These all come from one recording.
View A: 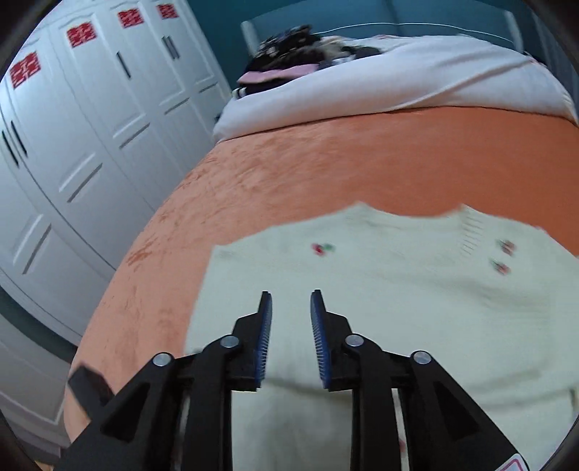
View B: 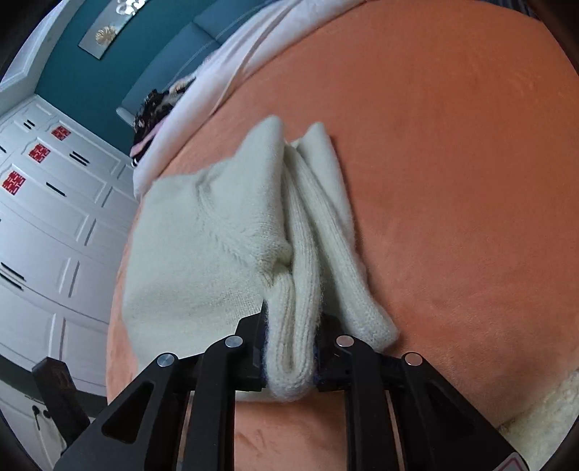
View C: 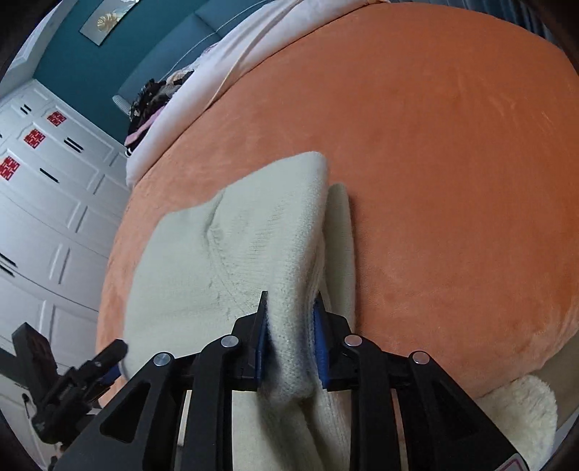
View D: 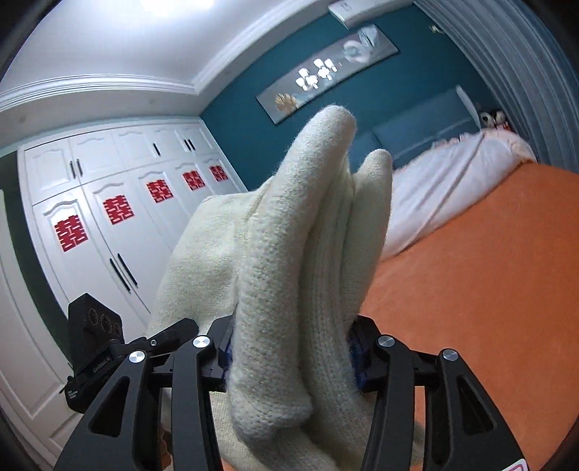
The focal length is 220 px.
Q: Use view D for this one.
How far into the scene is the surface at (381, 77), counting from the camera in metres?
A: 1.463 metres
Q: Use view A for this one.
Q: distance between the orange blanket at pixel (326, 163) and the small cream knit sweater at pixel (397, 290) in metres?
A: 0.295 metres
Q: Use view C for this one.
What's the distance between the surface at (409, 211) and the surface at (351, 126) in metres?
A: 0.150 metres
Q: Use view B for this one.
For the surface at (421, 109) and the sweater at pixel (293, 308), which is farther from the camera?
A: The surface at (421, 109)
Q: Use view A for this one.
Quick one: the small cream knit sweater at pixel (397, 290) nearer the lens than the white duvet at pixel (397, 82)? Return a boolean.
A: True
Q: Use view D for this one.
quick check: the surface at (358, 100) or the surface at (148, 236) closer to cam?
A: The surface at (148, 236)
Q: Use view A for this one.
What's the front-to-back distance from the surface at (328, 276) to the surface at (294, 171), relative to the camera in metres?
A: 0.193 metres
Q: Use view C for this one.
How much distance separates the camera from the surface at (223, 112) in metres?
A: 0.607 metres
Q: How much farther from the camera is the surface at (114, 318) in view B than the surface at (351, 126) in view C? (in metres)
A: 0.275 metres
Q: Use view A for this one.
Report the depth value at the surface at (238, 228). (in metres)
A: 0.362 metres
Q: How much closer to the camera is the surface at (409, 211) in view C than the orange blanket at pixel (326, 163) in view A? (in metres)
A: 0.241 metres
